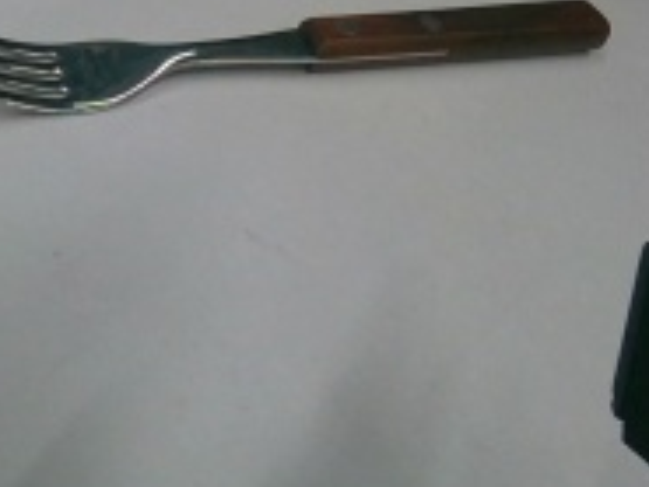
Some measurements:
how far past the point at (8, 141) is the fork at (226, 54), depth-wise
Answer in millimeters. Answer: roughly 33 mm
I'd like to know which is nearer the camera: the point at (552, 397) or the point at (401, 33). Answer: the point at (552, 397)
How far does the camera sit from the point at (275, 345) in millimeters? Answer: roughly 151 mm
